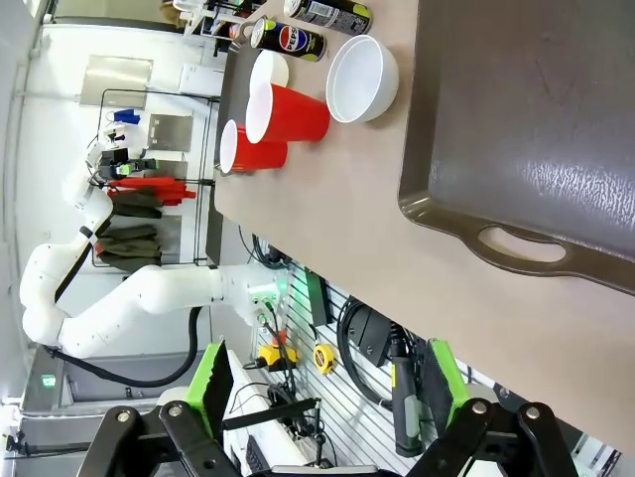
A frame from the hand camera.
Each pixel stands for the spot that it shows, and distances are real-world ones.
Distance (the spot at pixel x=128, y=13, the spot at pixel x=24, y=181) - 2.3 metres
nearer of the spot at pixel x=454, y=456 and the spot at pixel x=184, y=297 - the spot at pixel x=454, y=456
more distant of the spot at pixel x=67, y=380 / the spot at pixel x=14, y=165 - the spot at pixel x=67, y=380
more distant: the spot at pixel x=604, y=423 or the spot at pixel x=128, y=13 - the spot at pixel x=128, y=13
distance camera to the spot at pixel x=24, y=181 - 3.1 metres
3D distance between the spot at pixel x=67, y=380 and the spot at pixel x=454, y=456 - 5.5 metres
